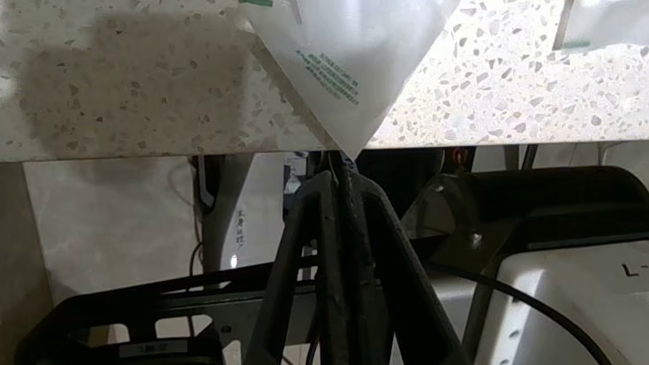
- pixel (56, 287) distance to camera: 1256 millimeters
- pixel (266, 134) distance to camera: 211 millimeters
- pixel (484, 95) distance to camera: 224 millimeters
